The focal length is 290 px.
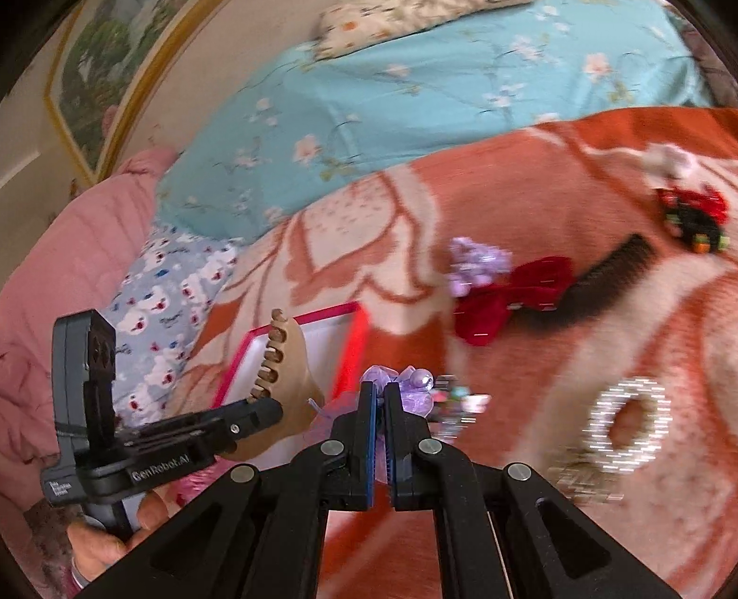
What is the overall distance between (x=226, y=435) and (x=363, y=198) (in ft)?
1.46

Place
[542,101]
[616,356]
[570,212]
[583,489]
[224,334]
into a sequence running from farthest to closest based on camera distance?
[224,334] > [542,101] > [570,212] > [616,356] > [583,489]

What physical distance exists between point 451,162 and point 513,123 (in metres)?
0.15

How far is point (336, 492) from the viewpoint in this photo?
64 millimetres

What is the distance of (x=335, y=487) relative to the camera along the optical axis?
6.6 cm

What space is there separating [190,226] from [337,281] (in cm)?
56.5

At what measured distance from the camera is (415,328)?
1.060 ft

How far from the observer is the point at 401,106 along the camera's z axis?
42.2cm

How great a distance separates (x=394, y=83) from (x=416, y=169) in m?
0.17

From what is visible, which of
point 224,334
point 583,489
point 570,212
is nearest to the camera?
point 583,489

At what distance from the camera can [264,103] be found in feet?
1.48

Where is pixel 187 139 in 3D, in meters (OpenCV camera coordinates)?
(-0.639, -0.571, 0.762)

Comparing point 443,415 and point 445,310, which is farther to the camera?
point 445,310

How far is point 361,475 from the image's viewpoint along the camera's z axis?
0.07 meters

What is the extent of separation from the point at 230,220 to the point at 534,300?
0.70 metres

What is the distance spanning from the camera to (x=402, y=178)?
0.45 metres

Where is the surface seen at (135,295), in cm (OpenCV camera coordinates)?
(-53.2, -1.6, 50.3)

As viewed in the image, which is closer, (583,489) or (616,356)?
(583,489)

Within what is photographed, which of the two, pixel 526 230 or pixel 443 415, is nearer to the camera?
pixel 443 415

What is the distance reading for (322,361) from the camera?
0.34 metres

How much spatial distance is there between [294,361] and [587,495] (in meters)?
0.22

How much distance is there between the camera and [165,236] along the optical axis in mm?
641

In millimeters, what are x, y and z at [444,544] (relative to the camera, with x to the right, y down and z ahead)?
(16, 52, 44)
